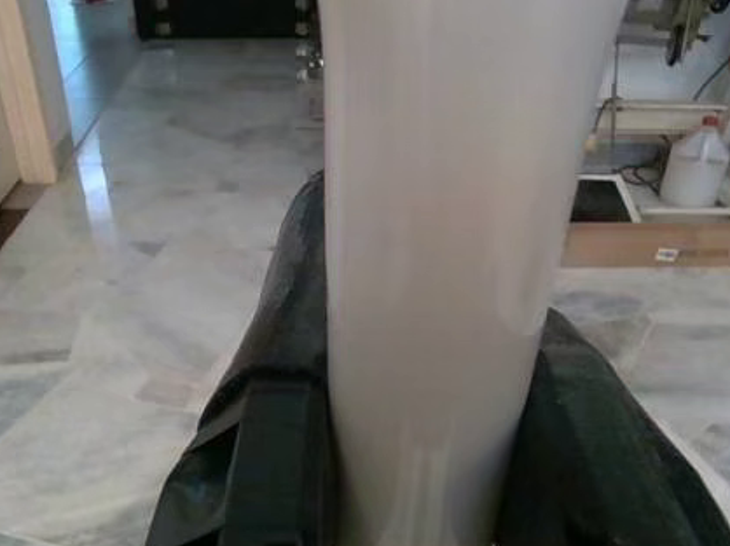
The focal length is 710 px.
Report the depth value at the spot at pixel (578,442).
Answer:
2.5 in
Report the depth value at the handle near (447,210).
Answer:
2.3 in
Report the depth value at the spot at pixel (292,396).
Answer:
2.7 in
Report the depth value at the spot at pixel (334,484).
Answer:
3.0 in
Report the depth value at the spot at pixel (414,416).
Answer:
2.7 in
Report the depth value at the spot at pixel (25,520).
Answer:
40.2 in
